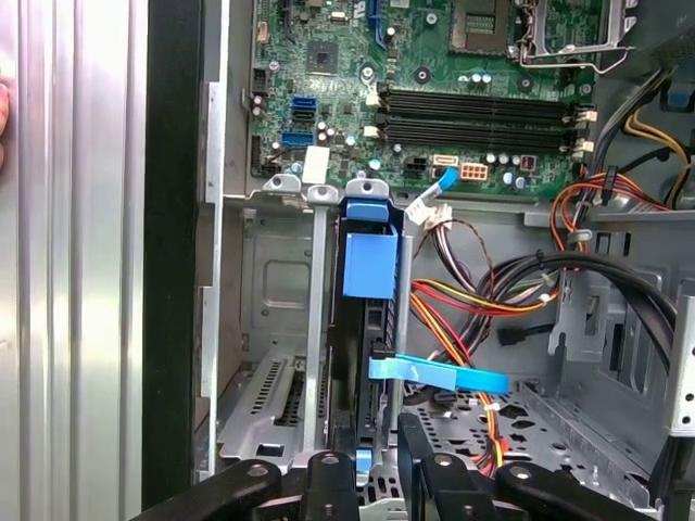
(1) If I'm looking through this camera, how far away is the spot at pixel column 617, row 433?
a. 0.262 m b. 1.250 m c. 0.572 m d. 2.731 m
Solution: a
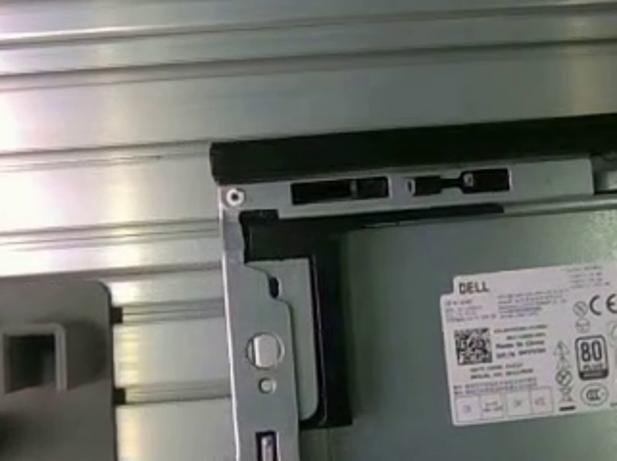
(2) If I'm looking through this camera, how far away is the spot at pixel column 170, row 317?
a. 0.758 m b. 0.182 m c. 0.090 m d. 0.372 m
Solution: d
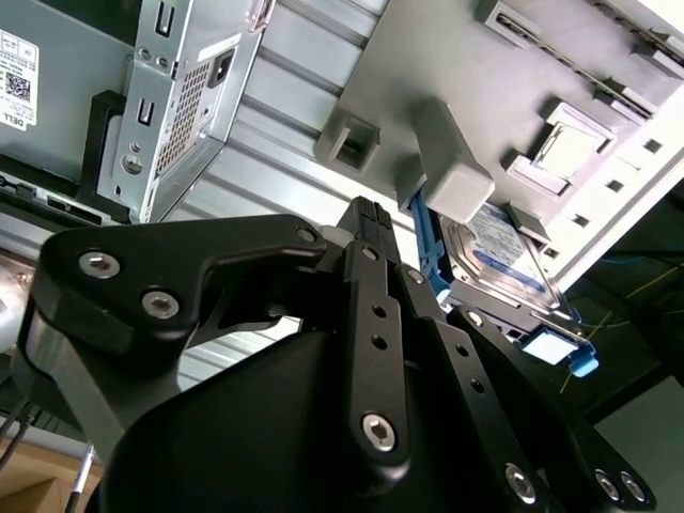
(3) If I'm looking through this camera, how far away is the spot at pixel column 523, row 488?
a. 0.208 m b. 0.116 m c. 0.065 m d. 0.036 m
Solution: c
